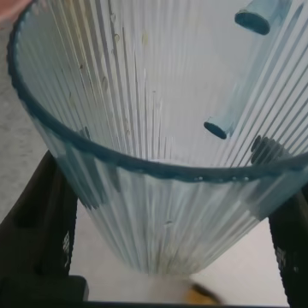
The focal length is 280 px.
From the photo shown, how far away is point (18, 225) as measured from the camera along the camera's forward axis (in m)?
0.077

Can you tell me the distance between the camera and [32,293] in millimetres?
60

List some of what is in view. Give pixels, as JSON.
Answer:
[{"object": "cup", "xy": [195, 128]}]

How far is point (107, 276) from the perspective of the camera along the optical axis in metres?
0.503

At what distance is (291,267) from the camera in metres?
0.090

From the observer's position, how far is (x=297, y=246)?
0.282 feet

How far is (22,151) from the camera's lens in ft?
0.901

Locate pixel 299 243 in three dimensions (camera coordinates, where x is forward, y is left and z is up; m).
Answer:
(0.085, -0.044, -0.027)

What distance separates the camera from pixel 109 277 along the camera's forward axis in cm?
51.4

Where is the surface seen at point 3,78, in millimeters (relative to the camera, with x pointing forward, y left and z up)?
(237, 131, 66)

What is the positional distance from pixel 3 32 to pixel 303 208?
24.9 cm

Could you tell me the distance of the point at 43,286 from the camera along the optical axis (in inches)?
2.40
